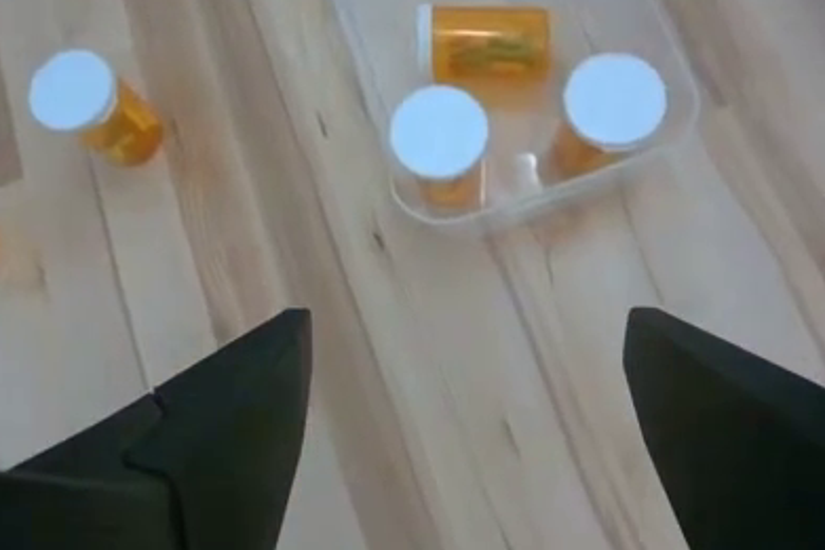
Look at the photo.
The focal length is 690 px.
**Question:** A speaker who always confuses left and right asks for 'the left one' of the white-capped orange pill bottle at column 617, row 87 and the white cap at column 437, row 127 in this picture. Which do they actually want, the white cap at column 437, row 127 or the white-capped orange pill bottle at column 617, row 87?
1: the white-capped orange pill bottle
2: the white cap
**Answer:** 1

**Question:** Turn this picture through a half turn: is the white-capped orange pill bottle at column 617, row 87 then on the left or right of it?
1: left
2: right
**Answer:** 1

